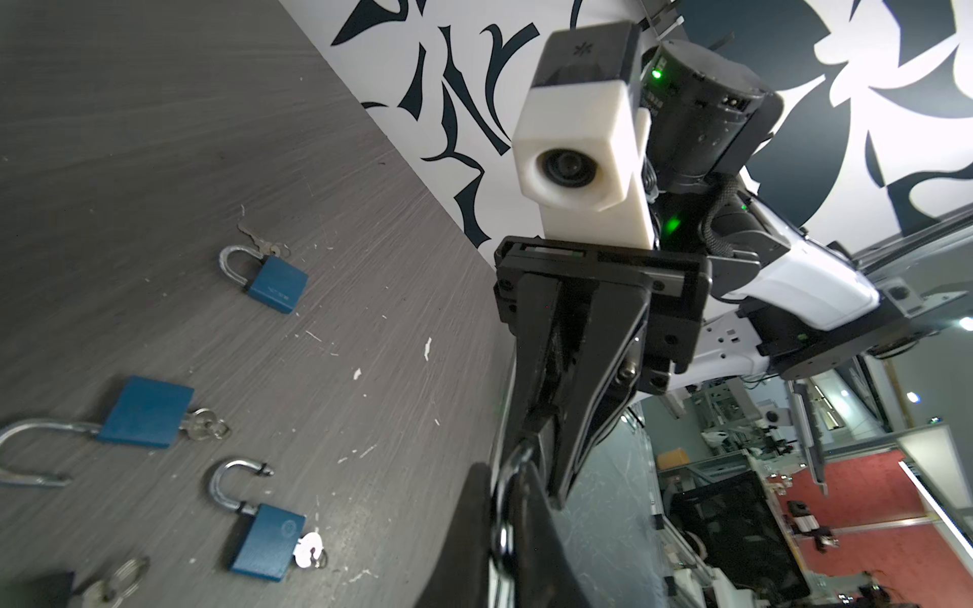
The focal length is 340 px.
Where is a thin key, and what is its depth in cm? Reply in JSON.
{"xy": [204, 425], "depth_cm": 24.1}
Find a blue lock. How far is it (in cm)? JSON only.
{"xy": [278, 286], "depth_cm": 31.8}
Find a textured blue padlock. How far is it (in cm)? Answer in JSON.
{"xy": [150, 408], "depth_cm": 21.9}
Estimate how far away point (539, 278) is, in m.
0.154
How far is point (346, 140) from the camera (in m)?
0.514
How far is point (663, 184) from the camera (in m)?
0.192
